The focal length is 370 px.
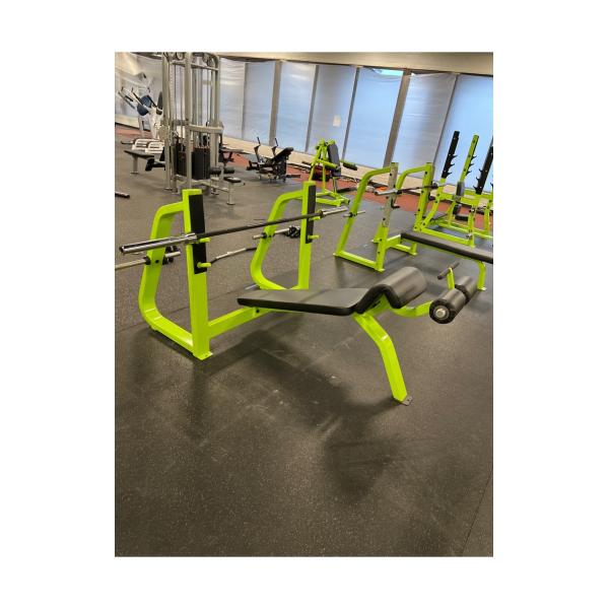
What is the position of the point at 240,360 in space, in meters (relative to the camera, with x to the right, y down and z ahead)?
(-0.35, 0.31, 2.06)

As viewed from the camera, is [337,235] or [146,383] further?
[337,235]

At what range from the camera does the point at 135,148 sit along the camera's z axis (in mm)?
7238

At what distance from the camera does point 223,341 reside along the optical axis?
2.21 meters

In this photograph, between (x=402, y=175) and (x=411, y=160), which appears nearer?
(x=402, y=175)

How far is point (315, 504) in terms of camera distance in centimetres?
137

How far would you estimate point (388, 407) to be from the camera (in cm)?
187

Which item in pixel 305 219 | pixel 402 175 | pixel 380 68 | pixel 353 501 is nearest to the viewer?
pixel 353 501

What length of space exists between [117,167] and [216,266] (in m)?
4.67

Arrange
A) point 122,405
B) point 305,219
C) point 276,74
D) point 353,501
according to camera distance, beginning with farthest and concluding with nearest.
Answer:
1. point 276,74
2. point 305,219
3. point 122,405
4. point 353,501

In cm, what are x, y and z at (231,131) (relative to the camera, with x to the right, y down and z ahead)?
(-198, -471, 1018)

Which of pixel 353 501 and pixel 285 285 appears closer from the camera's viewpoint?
pixel 353 501

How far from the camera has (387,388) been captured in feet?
6.54

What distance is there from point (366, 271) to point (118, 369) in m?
2.33

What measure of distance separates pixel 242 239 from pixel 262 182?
3438 mm

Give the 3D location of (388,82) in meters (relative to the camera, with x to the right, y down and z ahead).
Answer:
(1.64, -4.34, 7.32)

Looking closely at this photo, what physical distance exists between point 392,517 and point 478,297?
244cm

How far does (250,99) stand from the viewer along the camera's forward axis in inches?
372

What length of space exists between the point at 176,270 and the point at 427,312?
204 centimetres

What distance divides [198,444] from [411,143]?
745cm

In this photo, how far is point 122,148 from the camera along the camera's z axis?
8133 millimetres

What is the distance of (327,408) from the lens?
1810mm

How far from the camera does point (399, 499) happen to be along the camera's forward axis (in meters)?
1.42
